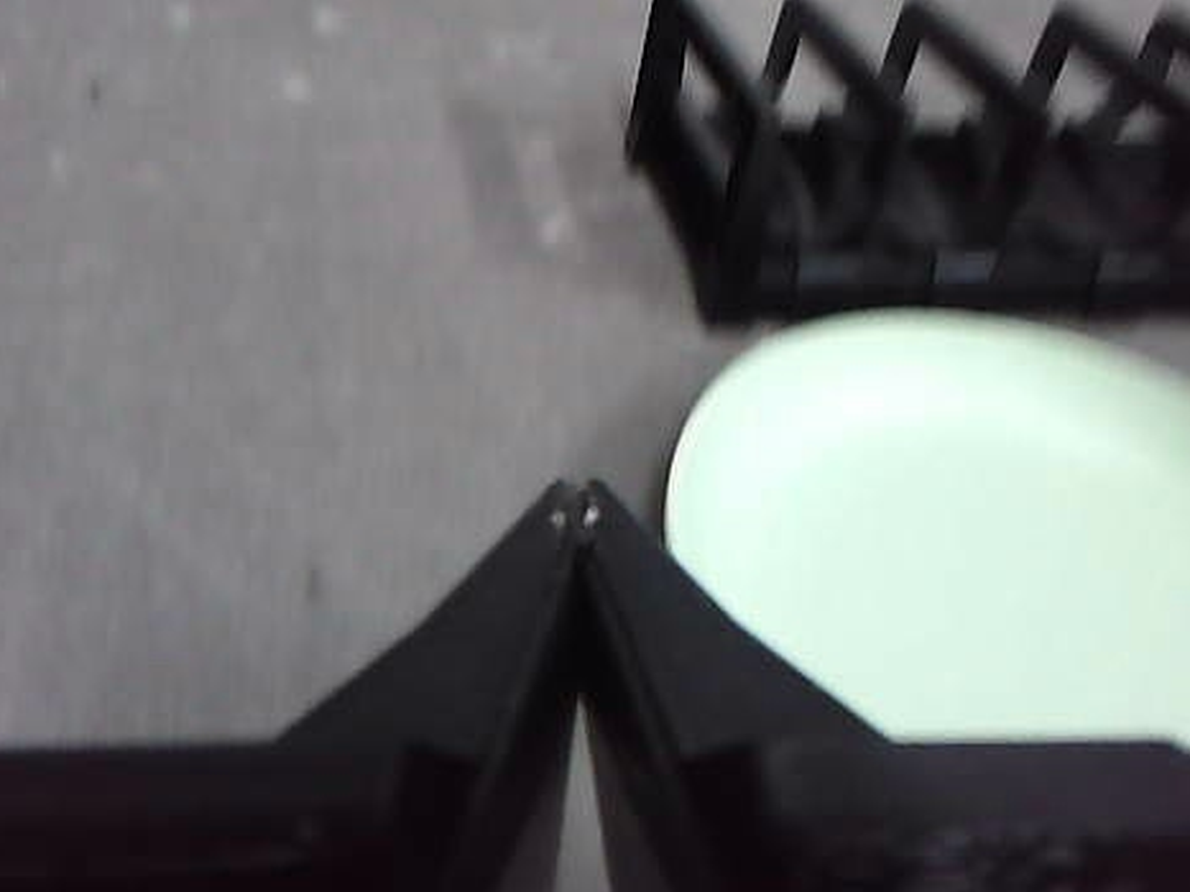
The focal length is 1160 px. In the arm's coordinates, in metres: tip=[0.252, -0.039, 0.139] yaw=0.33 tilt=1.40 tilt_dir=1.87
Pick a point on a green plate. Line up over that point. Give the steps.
Green plate: pixel (1015, 543)
Going straight down, the gripper lands: below the image
Error right in the image: about 0.135 m
Error up in the image: about 0.131 m
Image right, in the arm's axes = (cos(yaw), sin(yaw)) = (cos(0.33), sin(0.33)) = (0.946, 0.324)
Image up, in the arm's axes = (-sin(yaw), cos(yaw)) = (-0.324, 0.946)
Move = error right * image right + error up * image up = 0.135 * (0.946, 0.324) + 0.131 * (-0.324, 0.946) = (0.085, 0.168) m
New position = tip + move = (0.252, -0.039) + (0.085, 0.168) = (0.337, 0.129) m
Distance to move = sqrt(0.085^2 + 0.168^2) = 0.188 m
Lined up already (within 0.02 m)? 0.188 >= 0.02, so no
